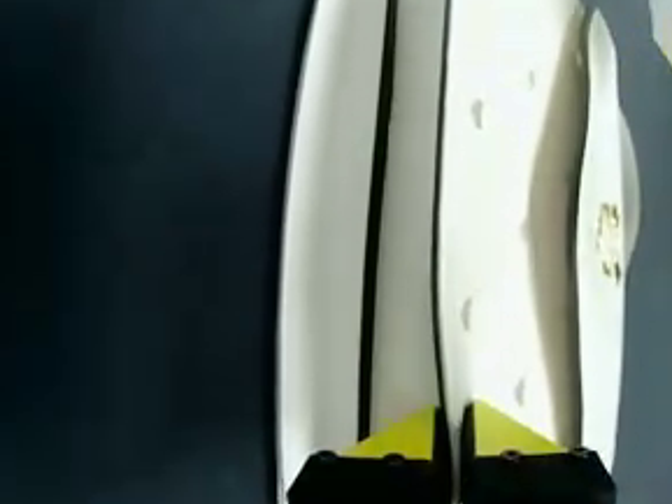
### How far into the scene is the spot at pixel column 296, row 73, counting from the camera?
145 mm.

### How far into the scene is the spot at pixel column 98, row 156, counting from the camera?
111 mm.

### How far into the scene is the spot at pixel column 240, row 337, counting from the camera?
134 mm.

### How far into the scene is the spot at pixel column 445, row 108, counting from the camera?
108 mm.

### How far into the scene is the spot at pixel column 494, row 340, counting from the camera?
119 mm.

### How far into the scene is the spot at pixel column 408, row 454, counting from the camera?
89 mm.

